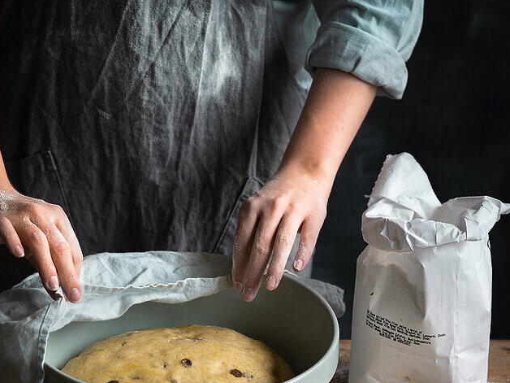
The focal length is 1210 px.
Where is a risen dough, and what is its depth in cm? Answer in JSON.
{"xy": [179, 363], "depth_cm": 114.2}
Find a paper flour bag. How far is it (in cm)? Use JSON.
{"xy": [421, 295], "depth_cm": 119.5}
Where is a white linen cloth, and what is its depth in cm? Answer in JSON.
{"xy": [33, 315], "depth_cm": 112.1}
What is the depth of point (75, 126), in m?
1.412
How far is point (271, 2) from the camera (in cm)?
138.3
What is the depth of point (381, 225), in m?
1.192
